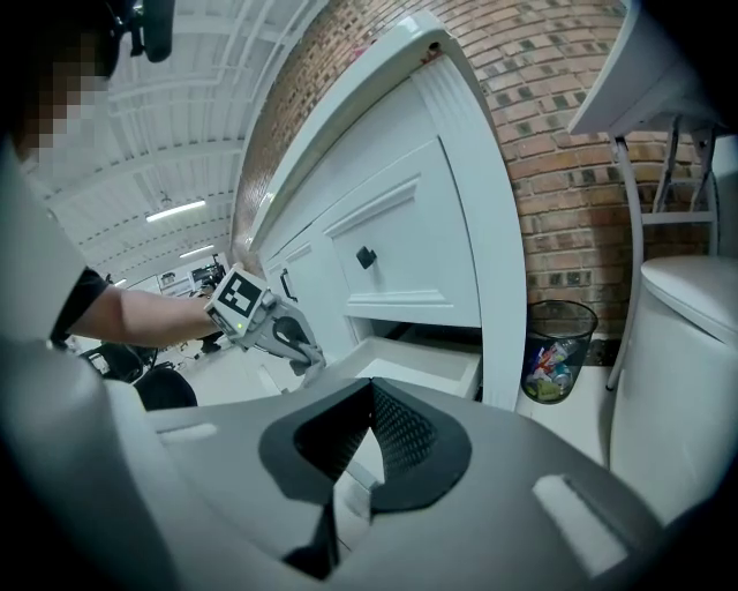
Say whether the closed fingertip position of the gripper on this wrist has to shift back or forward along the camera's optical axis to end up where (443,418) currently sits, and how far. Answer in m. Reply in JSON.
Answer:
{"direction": "back", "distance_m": 0.046}

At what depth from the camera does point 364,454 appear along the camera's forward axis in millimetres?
199

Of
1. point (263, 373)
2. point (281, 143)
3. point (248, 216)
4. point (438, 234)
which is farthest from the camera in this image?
point (248, 216)

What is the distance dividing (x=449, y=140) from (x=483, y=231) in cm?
9.8

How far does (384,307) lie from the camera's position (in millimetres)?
289

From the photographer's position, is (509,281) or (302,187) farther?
(302,187)

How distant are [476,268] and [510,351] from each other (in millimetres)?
108

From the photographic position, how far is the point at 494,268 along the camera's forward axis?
0.154 meters

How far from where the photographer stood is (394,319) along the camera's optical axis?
28.2 cm

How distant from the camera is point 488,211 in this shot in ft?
0.453

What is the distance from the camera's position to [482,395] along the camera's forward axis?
214mm

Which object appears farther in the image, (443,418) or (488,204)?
(488,204)

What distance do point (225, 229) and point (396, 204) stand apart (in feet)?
19.593

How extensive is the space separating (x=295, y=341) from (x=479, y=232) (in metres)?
0.331

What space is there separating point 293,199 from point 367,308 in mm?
317

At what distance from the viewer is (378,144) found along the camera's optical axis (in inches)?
7.20

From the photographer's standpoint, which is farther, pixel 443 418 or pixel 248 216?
pixel 248 216

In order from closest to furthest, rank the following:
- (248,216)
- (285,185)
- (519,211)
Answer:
1. (285,185)
2. (519,211)
3. (248,216)

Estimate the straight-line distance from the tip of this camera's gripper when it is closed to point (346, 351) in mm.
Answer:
378

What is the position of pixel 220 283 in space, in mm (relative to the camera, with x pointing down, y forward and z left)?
(-14, 203, 215)

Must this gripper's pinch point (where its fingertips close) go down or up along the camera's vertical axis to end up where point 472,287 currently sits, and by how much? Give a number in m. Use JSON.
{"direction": "up", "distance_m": 0.059}

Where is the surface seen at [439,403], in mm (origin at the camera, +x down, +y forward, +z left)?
(54, 74, -34)

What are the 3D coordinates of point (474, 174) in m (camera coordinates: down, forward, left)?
(-0.112, 0.132, -0.098)

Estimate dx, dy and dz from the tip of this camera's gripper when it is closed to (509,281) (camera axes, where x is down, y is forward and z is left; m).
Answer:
(-0.065, 0.041, -0.144)

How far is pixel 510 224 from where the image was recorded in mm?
129

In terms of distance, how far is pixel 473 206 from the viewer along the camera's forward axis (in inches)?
5.73

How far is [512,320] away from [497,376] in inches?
3.44
